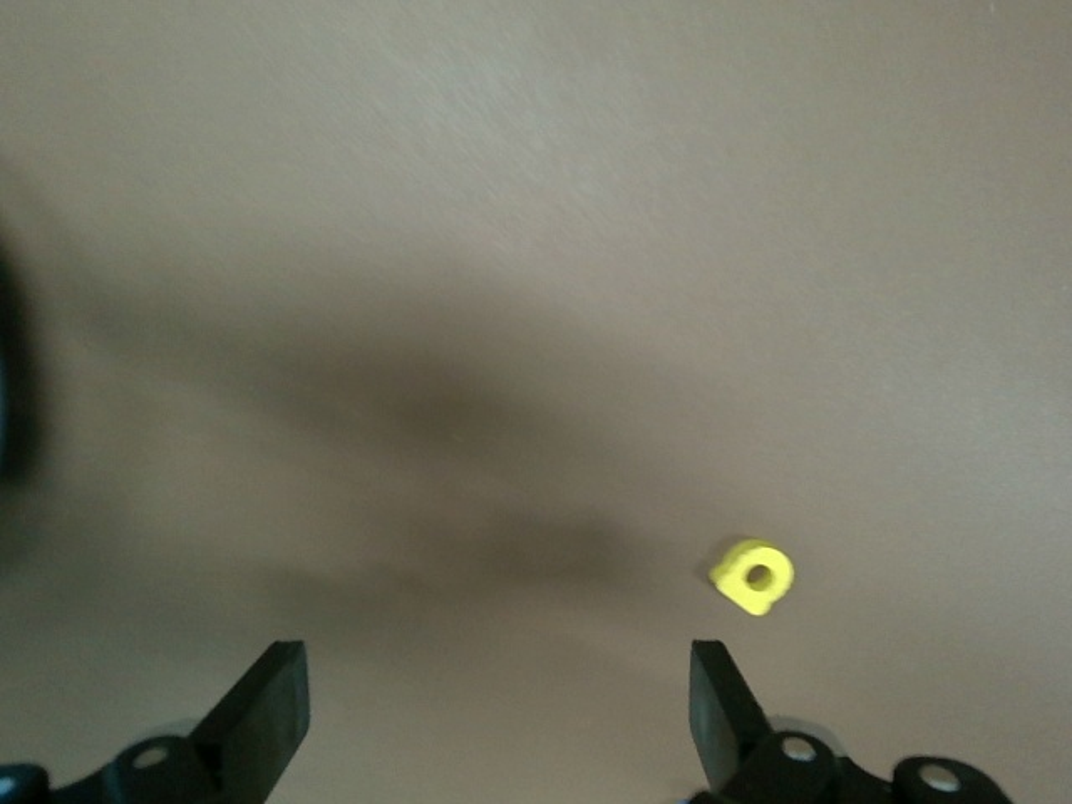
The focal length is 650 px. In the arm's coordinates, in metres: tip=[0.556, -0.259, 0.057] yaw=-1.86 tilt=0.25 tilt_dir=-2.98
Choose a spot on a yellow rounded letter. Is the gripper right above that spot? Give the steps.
Yellow rounded letter: pixel (751, 575)
Spot straight below the gripper: (490, 534)
Error right in the image ~ 0.095 m
Error up in the image ~ -0.025 m
Image right, in the arm's axes = (cos(yaw), sin(yaw)) = (cos(-1.86), sin(-1.86)) = (-0.285, -0.958)
Image up, in the arm's axes = (-sin(yaw), cos(yaw)) = (0.958, -0.285)
Move = error right * image right + error up * image up = 0.095 * (-0.285, -0.958) + (-0.025) * (0.958, -0.285) = (-0.051, -0.084) m
Goal = tip + move = (0.556, -0.259) + (-0.051, -0.084) = (0.505, -0.343) m
Length of the move = sqrt((-0.051)**2 + (-0.084)**2) = 0.098 m
Lined up (within 0.02 m)? 0.098 >= 0.02, so no
